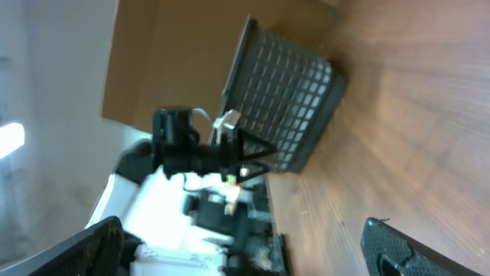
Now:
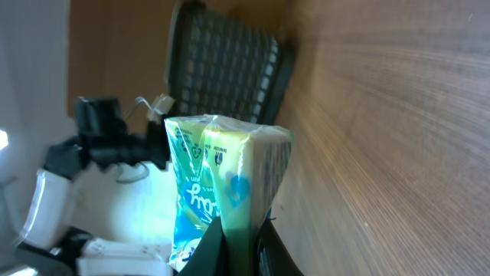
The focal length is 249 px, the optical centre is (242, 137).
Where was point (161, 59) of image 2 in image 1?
[200, 69]
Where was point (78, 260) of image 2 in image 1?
[132, 264]
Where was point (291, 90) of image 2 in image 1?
[344, 111]
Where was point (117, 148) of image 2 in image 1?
[188, 157]
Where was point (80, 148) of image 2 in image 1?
[153, 155]
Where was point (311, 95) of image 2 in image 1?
[378, 119]
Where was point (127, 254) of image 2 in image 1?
[180, 261]
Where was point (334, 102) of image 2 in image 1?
[416, 130]
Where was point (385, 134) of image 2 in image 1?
out of view
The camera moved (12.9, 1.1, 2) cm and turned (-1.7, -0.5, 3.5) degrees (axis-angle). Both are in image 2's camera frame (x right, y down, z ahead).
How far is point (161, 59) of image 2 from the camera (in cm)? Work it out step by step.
In image 1: (200, 69)
Lens distortion: small
Corrected for the turn = (200, 69) rotated by (1.7, 0.5, -3.5) degrees = (198, 64)
Parallax in x = 198 - 161 = 37 px
Pixels from centre = 198 - 242 = -44 px
Depth = (focal length * move right - pixels from centre * move ahead) / parallax = (249 * 12.9 - (-44) * 2) / 37 = (3212.1 - (-88)) / 37 = 3300.1 / 37 = 89.2 cm
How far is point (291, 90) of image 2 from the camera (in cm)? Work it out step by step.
In image 1: (344, 111)
Lens distortion: small
Corrected for the turn = (344, 111) rotated by (1.7, 0.5, -3.5) degrees = (345, 97)
Parallax in x = 345 - 291 = 54 px
Pixels from centre = 345 - 242 = 103 px
Depth = (focal length * move right - pixels from centre * move ahead) / parallax = (249 * 12.9 - 103 * 2) / 54 = (3212.1 - 206) / 54 = 3006.1 / 54 = 55.7 cm
